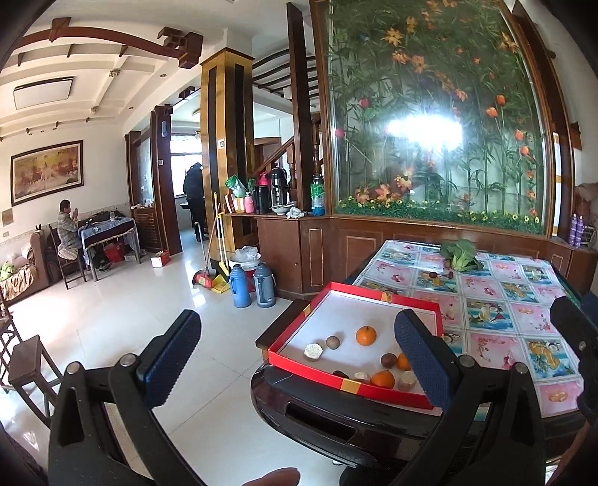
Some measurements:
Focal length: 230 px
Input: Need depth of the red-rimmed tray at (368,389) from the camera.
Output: 24.2 centimeters.
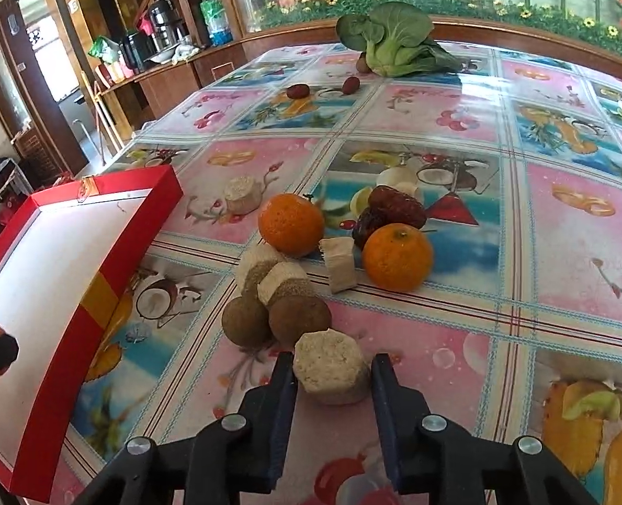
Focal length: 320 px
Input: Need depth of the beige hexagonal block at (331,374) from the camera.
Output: 10.2 centimeters.
